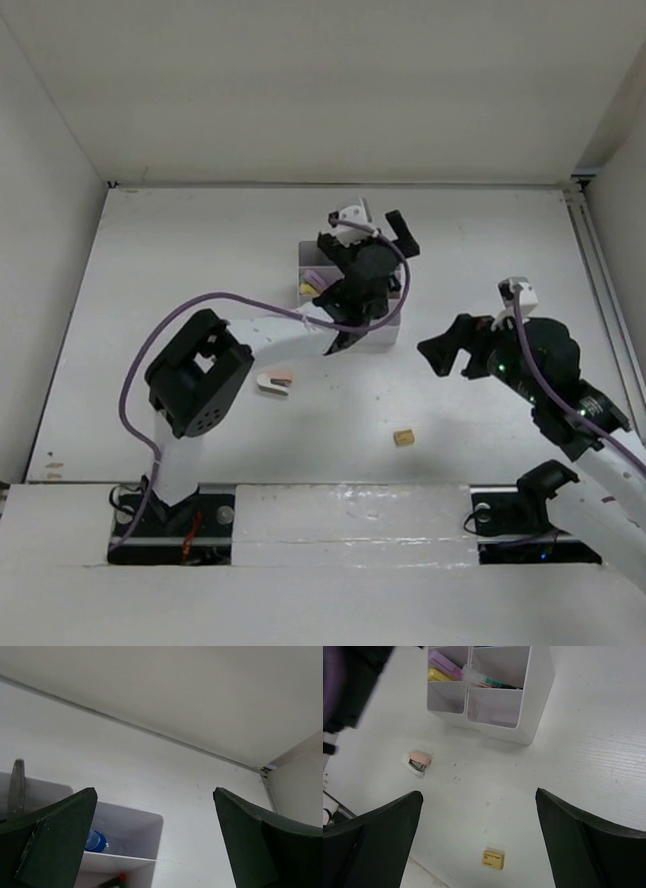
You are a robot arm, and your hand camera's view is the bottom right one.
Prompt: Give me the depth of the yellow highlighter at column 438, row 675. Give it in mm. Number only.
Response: 347

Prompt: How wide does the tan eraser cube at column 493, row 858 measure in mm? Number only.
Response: 22

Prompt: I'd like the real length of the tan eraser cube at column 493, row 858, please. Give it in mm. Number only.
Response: 34

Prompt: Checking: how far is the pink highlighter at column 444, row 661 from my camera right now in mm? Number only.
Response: 333

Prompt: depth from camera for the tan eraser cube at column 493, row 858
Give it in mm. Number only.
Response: 307

